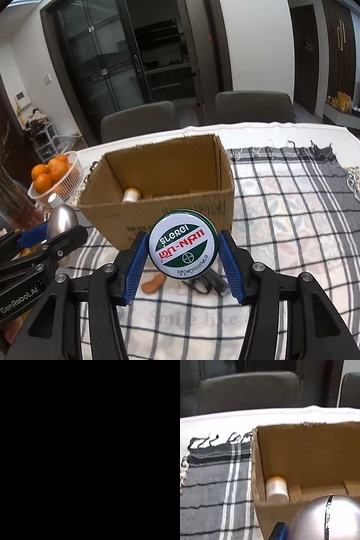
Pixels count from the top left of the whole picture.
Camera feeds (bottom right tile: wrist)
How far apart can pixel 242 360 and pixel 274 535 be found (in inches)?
60.32

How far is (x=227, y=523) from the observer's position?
342mm

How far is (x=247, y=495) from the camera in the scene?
388mm

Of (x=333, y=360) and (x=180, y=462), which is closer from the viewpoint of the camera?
(x=180, y=462)

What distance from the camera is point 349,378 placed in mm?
673

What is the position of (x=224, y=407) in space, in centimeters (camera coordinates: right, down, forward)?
(-17.1, -15.3, 69.0)

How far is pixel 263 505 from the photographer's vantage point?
18.5 centimetres

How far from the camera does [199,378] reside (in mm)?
1531

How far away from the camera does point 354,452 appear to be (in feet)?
1.081

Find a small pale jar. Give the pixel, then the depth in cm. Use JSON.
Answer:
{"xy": [277, 487], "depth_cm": 33.3}

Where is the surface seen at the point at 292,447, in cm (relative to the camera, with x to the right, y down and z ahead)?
(3.7, -0.4, 31.9)

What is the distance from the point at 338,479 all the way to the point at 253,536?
0.651ft

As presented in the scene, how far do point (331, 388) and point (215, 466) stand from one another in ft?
4.135

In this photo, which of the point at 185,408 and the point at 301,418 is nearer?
the point at 301,418

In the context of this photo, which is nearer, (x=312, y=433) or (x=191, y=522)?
(x=312, y=433)

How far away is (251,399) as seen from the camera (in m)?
0.680

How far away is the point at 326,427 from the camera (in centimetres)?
30.0

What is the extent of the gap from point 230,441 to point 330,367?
1221 mm
